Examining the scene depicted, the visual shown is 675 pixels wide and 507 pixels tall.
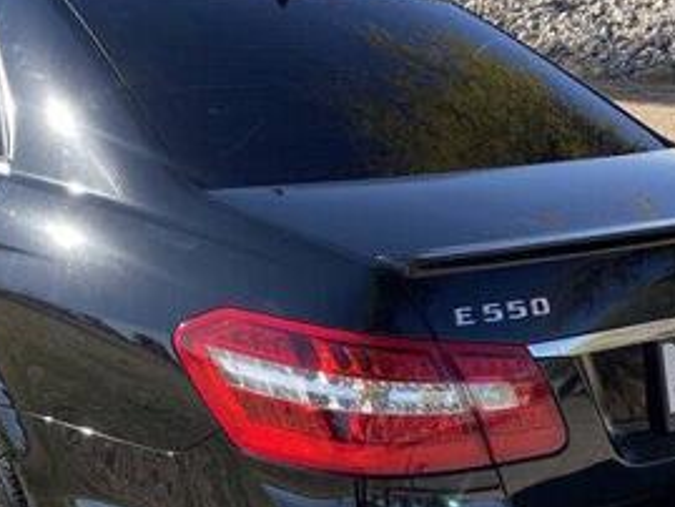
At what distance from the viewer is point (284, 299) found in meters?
2.33

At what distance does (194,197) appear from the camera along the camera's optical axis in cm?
263

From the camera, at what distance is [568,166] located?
3.11 metres

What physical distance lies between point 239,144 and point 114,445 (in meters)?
0.73

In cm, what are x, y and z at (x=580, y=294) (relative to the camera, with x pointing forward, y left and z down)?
(239, -42, 7)

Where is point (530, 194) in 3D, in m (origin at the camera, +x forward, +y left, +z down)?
(2.79, -0.39, -0.12)

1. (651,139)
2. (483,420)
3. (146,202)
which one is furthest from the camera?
(651,139)

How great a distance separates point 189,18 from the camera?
132 inches

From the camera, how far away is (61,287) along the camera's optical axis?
2.68 meters

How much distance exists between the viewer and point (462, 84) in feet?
11.4

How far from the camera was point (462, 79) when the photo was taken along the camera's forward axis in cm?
352

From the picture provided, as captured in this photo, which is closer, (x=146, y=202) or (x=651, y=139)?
(x=146, y=202)

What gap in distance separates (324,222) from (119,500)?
0.66 meters

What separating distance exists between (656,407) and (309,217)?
72cm

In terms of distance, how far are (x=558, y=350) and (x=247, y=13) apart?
4.94 ft

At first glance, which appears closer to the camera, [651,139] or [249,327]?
[249,327]

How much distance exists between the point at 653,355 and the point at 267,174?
2.79ft

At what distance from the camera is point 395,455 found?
87.2 inches

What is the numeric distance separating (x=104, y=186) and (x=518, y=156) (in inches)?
38.8

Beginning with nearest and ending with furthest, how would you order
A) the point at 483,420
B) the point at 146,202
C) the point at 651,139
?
the point at 483,420 < the point at 146,202 < the point at 651,139

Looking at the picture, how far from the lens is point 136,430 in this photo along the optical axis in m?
2.49

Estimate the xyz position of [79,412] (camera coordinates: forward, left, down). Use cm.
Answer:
(260, 51, 31)
